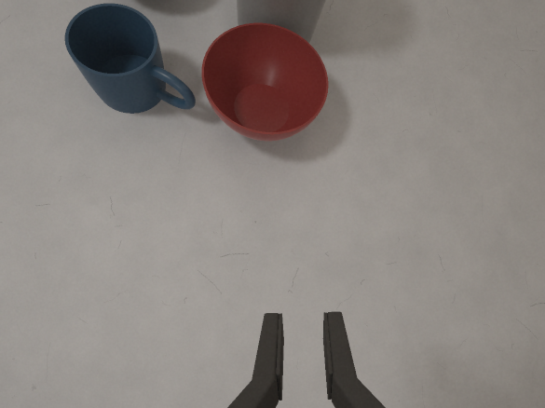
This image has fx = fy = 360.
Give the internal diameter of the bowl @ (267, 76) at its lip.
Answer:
Approximately 11.9 cm
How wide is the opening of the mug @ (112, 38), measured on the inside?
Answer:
Approximately 7.1 cm
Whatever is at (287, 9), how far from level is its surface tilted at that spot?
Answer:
Approximately 88°
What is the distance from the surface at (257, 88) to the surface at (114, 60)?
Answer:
Approximately 15.3 cm
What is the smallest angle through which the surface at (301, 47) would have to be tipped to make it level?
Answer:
Approximately 80°
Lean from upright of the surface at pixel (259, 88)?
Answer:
Approximately 87°
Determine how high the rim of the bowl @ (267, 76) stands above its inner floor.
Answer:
Approximately 5.6 cm
